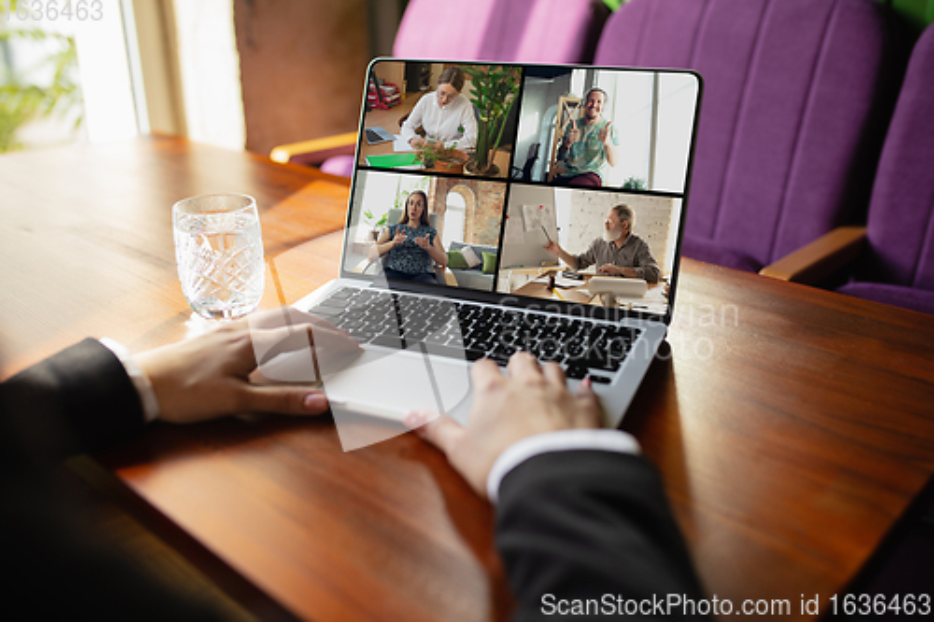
The estimated width of the laptop at (507, 241) is 36 cm.
Based on the photo, the length of the glass of water is estimated at 11 cm.
The true width of the black suit sleeve at (589, 535) is 11 cm.
Based on the photo, the length of the silver laptop lid is estimated at 29 cm.
The distance of the laptop at (507, 241) from the glass of water at (219, 254) is about 25 cm.
